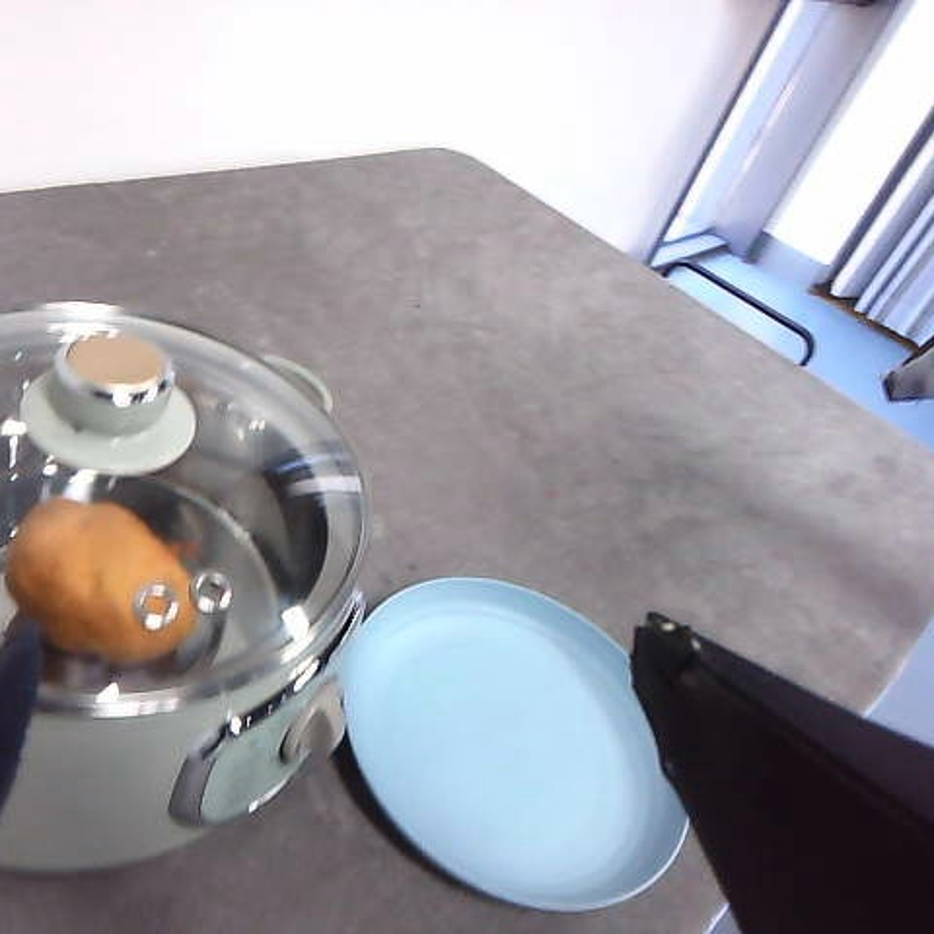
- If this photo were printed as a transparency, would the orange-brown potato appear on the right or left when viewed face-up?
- left
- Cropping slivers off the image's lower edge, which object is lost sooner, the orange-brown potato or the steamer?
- the steamer
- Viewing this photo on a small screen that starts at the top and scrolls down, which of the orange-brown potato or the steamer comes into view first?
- the orange-brown potato
